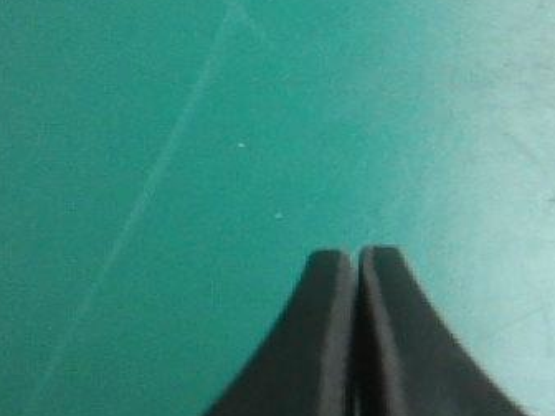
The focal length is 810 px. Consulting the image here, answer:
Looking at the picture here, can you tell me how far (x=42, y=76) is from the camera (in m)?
0.294

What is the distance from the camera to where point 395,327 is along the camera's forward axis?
94 mm

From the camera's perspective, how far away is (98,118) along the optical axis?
0.285 meters

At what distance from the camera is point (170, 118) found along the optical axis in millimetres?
281

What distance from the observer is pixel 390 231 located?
0.845ft

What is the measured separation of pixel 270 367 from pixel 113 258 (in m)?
0.190

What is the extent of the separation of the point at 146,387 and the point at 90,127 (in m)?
0.088

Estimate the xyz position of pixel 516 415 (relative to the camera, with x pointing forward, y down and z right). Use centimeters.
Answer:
(7.7, 1.9, 2.2)

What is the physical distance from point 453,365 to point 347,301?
18 mm

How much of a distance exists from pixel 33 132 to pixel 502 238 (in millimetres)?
161

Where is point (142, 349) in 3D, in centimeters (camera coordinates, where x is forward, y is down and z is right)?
(26.1, 4.2, -4.0)

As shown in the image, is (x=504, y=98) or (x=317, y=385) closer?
(x=317, y=385)

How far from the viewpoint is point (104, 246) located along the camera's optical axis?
272mm

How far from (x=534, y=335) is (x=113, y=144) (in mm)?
149

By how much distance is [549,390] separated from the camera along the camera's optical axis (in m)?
0.237

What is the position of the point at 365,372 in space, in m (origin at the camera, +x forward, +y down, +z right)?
(0.099, 0.019, 0.010)

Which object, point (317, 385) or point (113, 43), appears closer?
point (317, 385)

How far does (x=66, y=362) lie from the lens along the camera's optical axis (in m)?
0.264

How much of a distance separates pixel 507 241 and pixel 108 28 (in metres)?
0.158

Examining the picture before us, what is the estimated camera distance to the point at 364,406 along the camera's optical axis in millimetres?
103

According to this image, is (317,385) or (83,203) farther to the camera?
(83,203)
